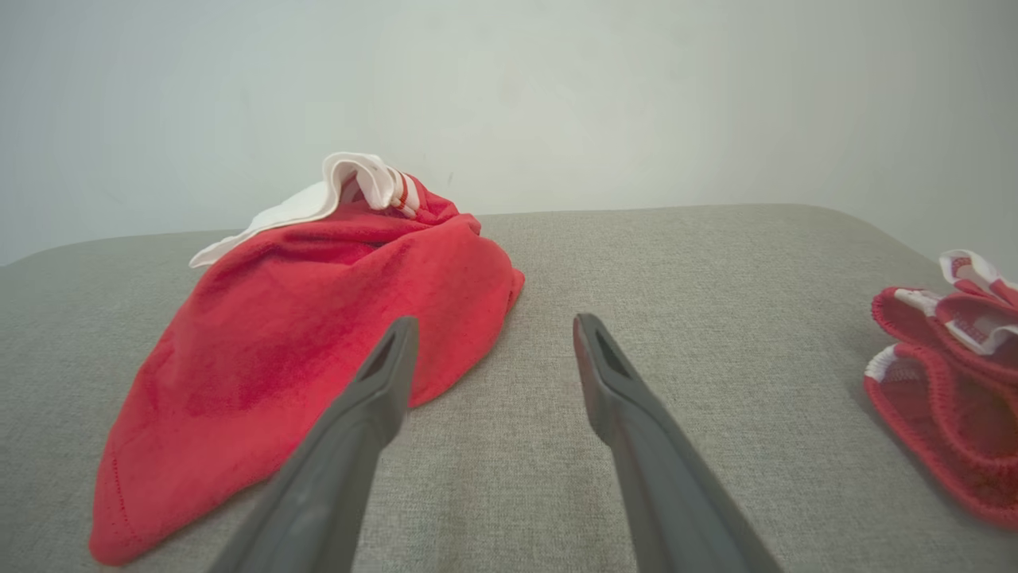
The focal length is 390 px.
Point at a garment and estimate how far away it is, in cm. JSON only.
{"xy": [291, 307], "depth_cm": 18.3}
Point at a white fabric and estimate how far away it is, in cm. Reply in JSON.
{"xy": [383, 184], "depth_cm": 20.6}
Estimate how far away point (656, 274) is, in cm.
29.2
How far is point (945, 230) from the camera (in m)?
0.567
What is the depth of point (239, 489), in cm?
16.9
